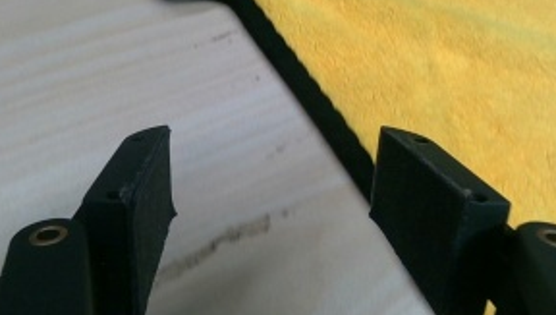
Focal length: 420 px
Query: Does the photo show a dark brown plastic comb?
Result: No.
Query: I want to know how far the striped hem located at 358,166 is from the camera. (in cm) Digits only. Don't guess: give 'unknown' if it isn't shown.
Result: unknown
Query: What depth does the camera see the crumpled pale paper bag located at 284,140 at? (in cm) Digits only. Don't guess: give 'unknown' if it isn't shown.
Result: unknown
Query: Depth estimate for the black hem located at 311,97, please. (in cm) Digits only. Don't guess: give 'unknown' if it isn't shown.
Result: 17.6
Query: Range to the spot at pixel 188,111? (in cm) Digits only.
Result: 16.3
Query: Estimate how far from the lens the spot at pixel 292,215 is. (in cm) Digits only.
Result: 15.3
